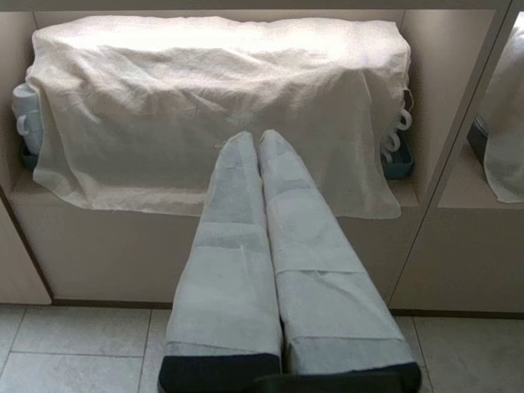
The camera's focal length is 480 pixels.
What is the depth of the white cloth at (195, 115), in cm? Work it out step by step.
Physical size ≈ 67.2 cm
Endpoints: (42, 113), (398, 119)
Apparent size = √((398 − 42)² + (119 − 113)²) = 356 px
Depth = focal length × physical size ÷ apparent size = 480 × 67.2 ÷ 356 = 90.6 cm
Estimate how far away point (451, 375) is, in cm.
107.3
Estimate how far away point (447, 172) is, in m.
0.833
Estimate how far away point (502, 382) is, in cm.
106.0
